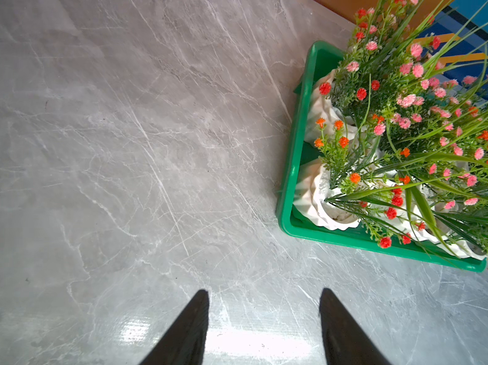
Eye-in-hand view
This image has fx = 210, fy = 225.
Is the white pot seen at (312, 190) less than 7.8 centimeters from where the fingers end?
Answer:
No.
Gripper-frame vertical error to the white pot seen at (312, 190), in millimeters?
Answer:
The TCP, moving up or down in the gripper's own frame to center on the white pot seen at (312, 190), needs to go 30 millimeters down.
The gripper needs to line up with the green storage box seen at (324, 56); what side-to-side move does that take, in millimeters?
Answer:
To line the gripper up with the green storage box seen at (324, 56), it needs to move 82 millimeters right.
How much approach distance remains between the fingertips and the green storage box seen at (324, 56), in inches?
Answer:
Along where the gripper points, the separation between its tips and the green storage box seen at (324, 56) is 11 inches.
